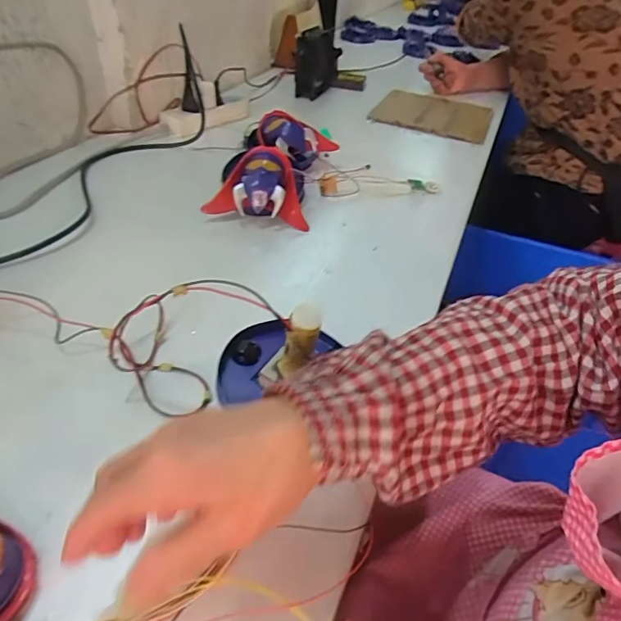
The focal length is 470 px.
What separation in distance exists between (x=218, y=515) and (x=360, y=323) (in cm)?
40.1

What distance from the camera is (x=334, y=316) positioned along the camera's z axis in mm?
577

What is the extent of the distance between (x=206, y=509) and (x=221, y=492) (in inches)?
0.39

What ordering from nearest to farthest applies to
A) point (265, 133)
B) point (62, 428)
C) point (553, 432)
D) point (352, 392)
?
point (352, 392) → point (553, 432) → point (62, 428) → point (265, 133)

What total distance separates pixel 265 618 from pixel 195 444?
13.4 cm

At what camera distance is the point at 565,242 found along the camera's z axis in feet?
3.15

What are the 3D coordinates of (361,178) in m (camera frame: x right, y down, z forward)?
(0.074, -0.191, 0.676)

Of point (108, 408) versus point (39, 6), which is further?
point (39, 6)

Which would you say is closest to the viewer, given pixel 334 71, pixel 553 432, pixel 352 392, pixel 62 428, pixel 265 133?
pixel 352 392

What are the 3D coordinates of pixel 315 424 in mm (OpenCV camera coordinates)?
(2, 53, 217)

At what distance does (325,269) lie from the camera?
552mm

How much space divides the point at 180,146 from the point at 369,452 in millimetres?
638

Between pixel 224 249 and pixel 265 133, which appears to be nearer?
pixel 224 249

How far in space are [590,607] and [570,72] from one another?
0.92 m

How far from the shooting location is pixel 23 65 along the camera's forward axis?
23.96 inches

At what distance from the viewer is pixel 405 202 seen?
2.131 feet

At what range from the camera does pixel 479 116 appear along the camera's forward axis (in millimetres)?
979

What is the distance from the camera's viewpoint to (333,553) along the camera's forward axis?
0.955 feet

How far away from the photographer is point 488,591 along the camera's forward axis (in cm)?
40.5

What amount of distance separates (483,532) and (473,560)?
29mm

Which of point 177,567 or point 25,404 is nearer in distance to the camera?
point 177,567

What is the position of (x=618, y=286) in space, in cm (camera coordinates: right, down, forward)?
(17.6, -1.4, 26.8)

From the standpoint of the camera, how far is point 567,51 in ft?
2.86
